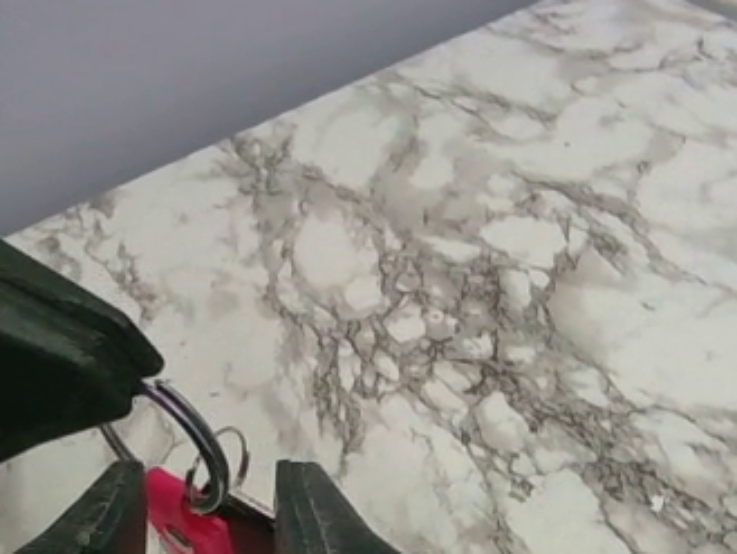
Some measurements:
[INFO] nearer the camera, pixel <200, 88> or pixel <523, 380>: Pixel <523, 380>
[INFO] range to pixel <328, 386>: 49.1 centimeters
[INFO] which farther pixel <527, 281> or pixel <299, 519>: Pixel <527, 281>
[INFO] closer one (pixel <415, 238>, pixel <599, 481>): Pixel <599, 481>
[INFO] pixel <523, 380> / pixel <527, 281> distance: 7.8 centimeters
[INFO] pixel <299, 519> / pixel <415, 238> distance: 47.2 centimeters
